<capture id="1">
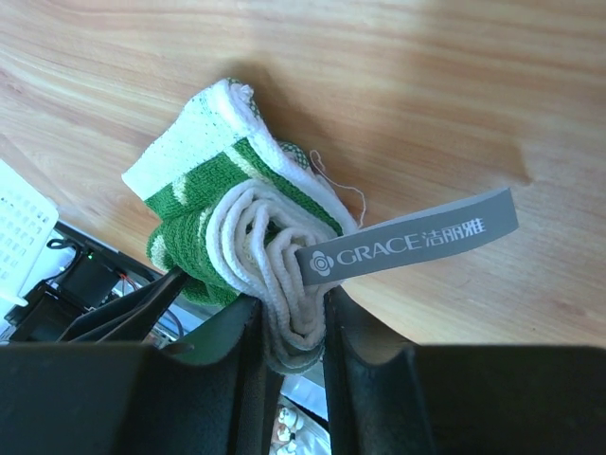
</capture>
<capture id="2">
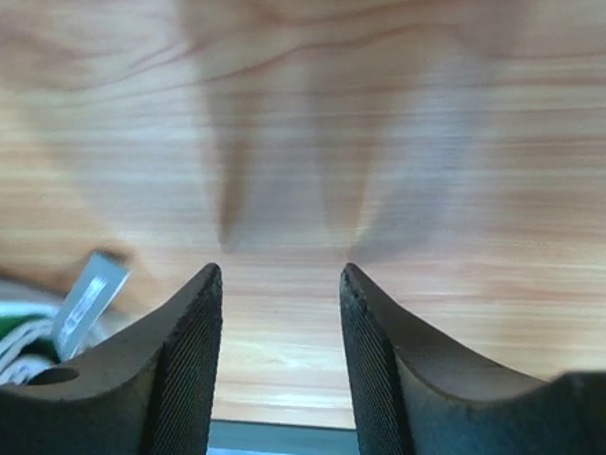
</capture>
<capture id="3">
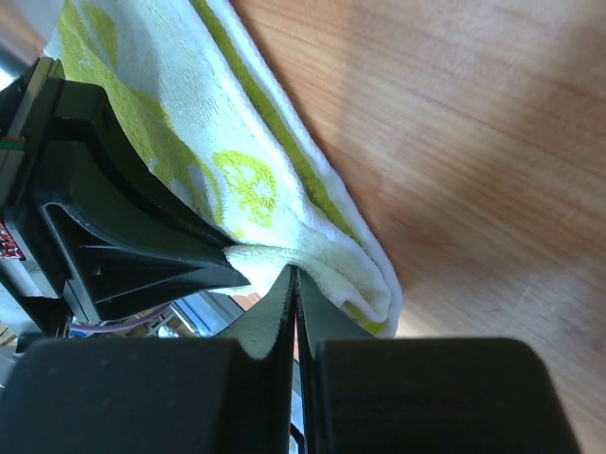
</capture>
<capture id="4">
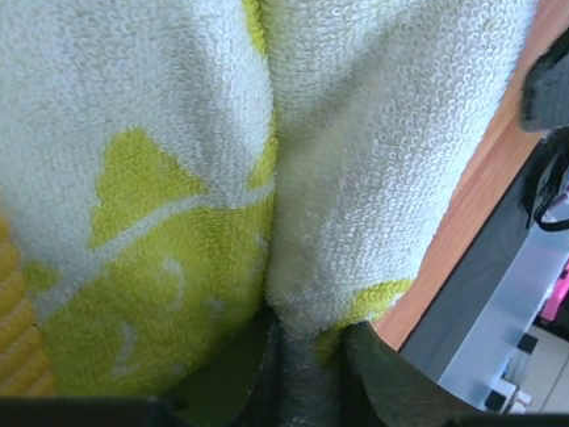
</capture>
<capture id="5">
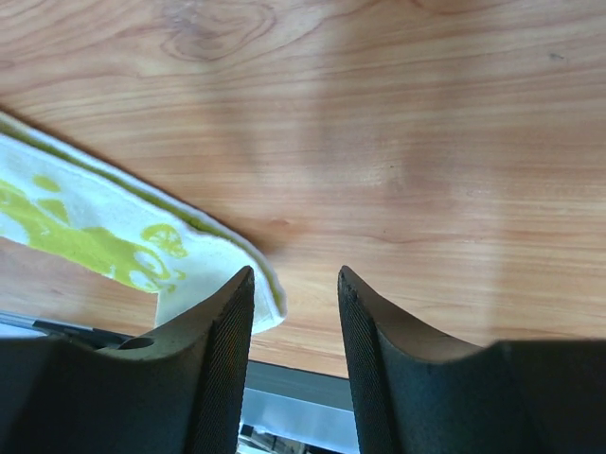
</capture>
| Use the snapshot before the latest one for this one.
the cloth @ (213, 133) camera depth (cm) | 9.9 |
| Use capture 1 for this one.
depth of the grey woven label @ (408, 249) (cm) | 9.9 |
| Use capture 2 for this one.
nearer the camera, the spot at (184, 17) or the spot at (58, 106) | spot at (184, 17) |
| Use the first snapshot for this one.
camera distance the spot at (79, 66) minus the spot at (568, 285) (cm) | 4.2 |
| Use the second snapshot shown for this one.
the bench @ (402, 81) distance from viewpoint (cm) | 8.9 |
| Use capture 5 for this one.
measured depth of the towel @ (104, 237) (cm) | 23.4 |
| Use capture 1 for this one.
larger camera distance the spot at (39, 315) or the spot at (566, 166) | spot at (39, 315) |
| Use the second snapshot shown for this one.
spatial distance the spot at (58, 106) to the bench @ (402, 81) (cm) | 6.6 |
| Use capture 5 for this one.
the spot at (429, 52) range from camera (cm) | 10.8 |
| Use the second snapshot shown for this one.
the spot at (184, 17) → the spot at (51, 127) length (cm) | 4.5 |
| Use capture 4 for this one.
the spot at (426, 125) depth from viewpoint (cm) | 9.6 |
